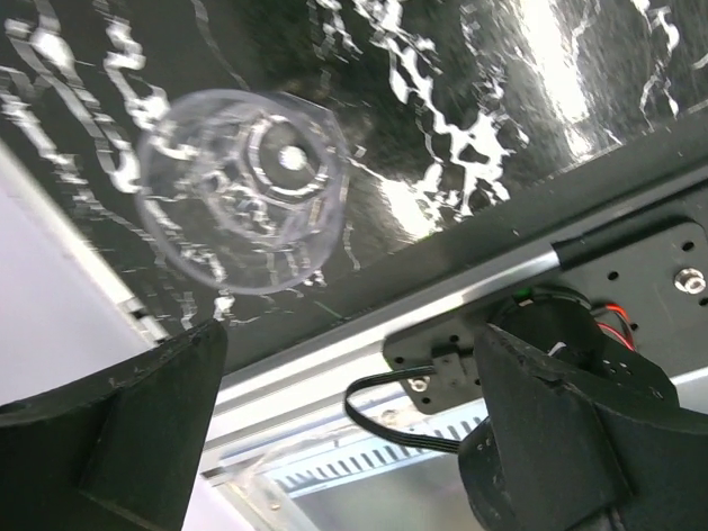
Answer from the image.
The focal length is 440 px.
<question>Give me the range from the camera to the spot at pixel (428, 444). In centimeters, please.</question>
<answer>23 cm.</answer>
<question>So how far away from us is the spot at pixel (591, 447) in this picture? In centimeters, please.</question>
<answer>8 cm.</answer>
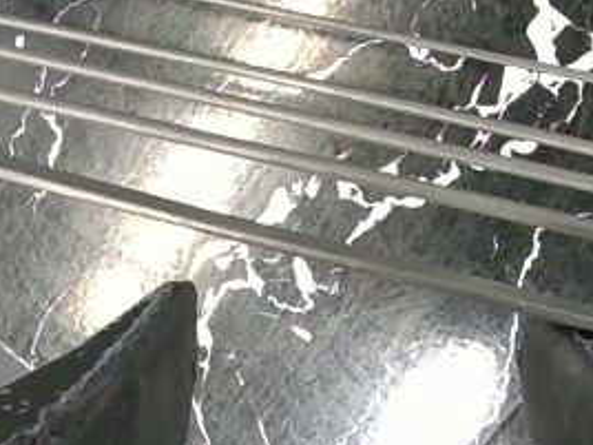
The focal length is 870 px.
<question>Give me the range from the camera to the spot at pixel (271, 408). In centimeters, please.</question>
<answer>26 cm.</answer>
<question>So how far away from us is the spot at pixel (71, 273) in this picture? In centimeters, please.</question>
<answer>27 cm.</answer>
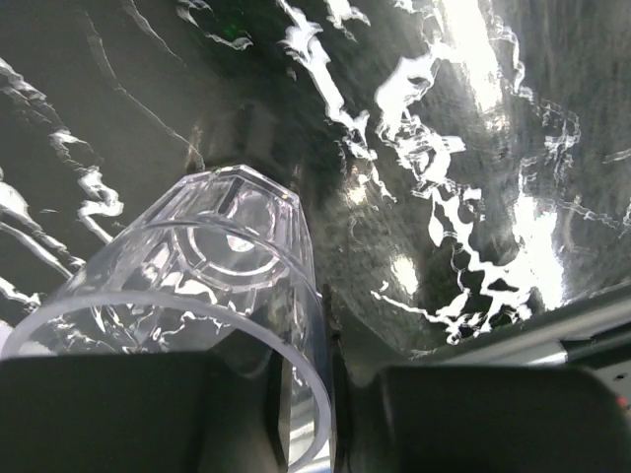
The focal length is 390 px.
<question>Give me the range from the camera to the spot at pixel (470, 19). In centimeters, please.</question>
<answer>13 cm.</answer>
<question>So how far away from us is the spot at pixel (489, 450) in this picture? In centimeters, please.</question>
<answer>3 cm.</answer>
